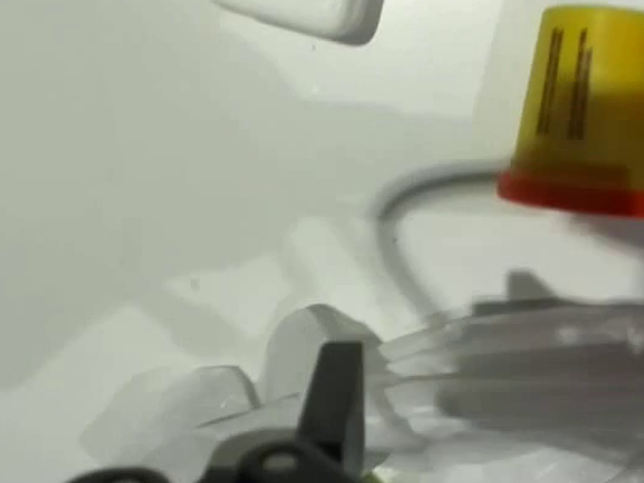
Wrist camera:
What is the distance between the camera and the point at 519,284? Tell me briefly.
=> Depth: 11.8 inches.
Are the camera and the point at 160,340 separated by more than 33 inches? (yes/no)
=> no
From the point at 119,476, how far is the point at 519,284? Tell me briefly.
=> Looks like 8.2 inches.
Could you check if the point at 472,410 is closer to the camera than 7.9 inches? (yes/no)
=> no
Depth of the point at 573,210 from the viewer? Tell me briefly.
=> 9.5 inches, roughly.
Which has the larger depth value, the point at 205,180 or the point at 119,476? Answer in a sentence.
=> It's the point at 205,180.
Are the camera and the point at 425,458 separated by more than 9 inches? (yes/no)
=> yes
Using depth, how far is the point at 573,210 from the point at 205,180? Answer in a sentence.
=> That's roughly 5.3 inches.
